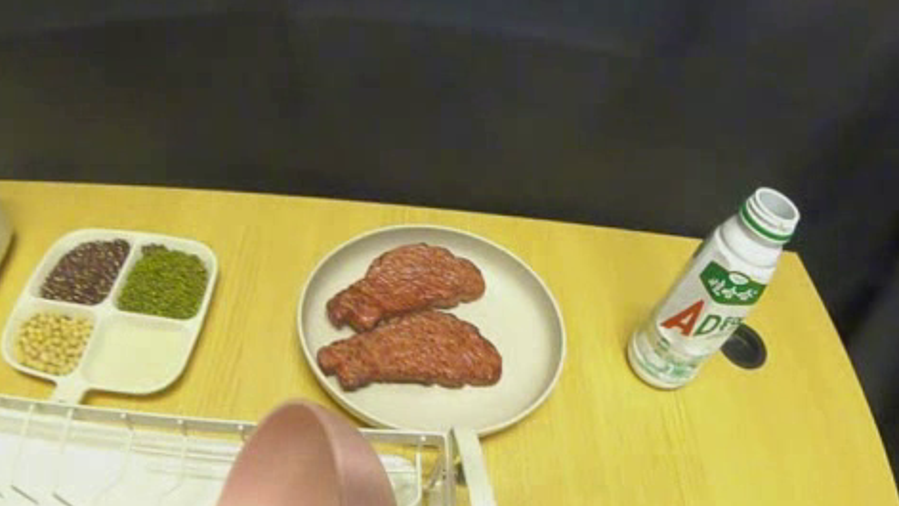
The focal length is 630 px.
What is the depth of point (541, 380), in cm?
43.3
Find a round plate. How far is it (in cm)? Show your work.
Location: (520, 321)
Opposite edges: (297, 320), (564, 336)
Span in pixels = sqrt((564 - 297)^2 + (336 - 320)^2) = 267 px
True span: about 20.0 cm
Distance = focal length * true span / span in pixels = 630 * 20.0 / 267 = 47.2 cm
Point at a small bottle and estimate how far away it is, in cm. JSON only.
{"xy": [714, 293], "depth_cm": 36.9}
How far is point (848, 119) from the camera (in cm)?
48.2
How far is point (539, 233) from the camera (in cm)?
57.9
